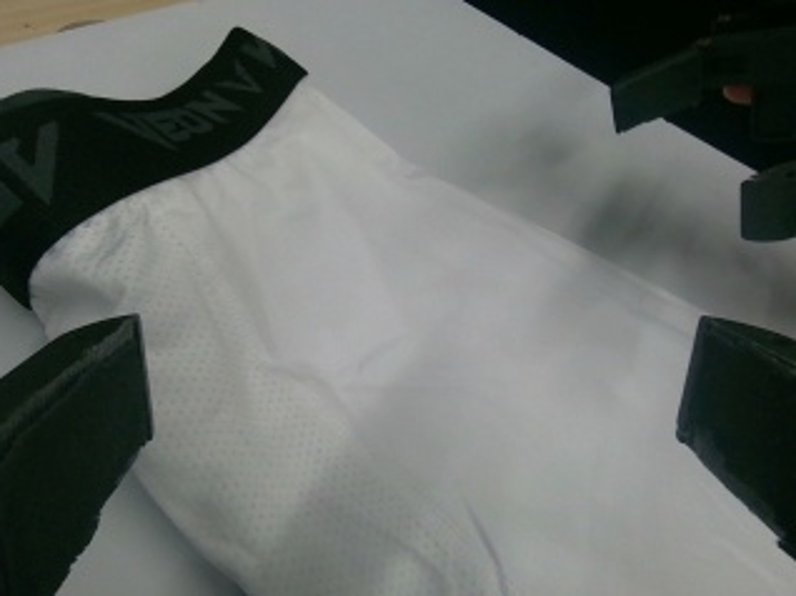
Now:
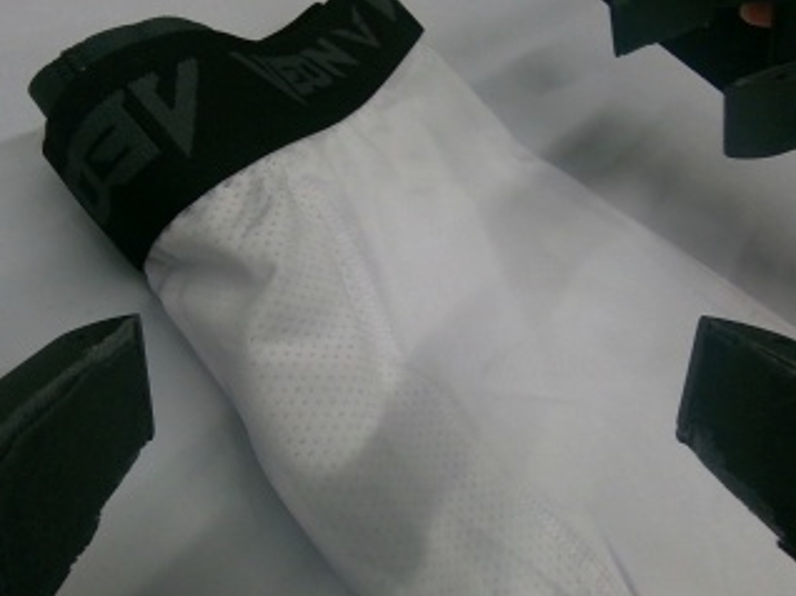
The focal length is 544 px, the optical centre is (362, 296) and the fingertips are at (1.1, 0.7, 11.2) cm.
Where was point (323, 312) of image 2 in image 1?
[179, 325]
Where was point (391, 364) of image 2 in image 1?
[259, 367]
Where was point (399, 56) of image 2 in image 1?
[280, 98]
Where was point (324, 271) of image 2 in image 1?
[180, 290]
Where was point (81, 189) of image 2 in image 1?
out of view
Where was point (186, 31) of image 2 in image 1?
[51, 99]
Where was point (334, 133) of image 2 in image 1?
[209, 172]
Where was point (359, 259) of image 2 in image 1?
[222, 278]
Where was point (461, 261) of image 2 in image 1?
[344, 274]
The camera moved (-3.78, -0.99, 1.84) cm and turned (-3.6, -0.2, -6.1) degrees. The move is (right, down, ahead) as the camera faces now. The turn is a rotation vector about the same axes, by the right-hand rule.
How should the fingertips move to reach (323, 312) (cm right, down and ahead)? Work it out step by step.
Same point in image 1: (179, 325)
Lens distortion: small
With the camera's turn undone = (179, 325) rotated by (3.6, 0.2, 6.1) degrees = (181, 271)
Disparity in x = 181 - 323 = -142 px
Pixels from centre = 181 - 362 = -181 px
Depth = (focal length · move right - pixels from centre · move ahead) / disparity = (544 · (-3.78) - (-181) · 1.84) / (-142) = (-2056.32 - (-333.04)) / (-142) = -1723.28 / (-142) = 12.1 cm
Right of the camera = (x - centre x) · depth / focal length = (323 - 362) · 12.1 / 544 = -0.9 cm
Down from the camera = (y - centre y) · depth / focal length = (312 - 296) · 12.1 / 544 = 0.4 cm
From the fingertips = (right, down, depth) - fingertips = (-0.9, 0.4, 12.1) - (1.1, 0.7, 11.2) = (-2.0, -0.3, 0.9) cm
Would the fingertips close on that exact spot? maybe
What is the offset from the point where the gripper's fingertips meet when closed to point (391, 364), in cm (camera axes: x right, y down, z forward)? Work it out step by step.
Same point in image 1: (259, 367)
Lens distortion: small
With the camera's turn undone = (259, 367) rotated by (3.6, 0.2, 6.1) degrees = (256, 321)
Disparity in x = 256 - 391 = -135 px
Pixels from centre = 256 - 362 = -106 px
Depth = (focal length · move right - pixels from centre · move ahead) / disparity = (544 · (-3.78) - (-106) · 1.84) / (-135) = (-2056.32 - (-195.04)) / (-135) = -1861.28 / (-135) = 13.8 cm
Right of the camera = (x - centre x) · depth / focal length = (391 - 362) · 13.8 / 544 = 0.7 cm
Down from the camera = (y - centre y) · depth / focal length = (364 - 296) · 13.8 / 544 = 1.7 cm
From the fingertips = (right, down, depth) - fingertips = (0.7, 1.7, 13.8) - (1.1, 0.7, 11.2) = (-0.4, 1.0, 2.6) cm
Would the fingertips close on that exact spot? no
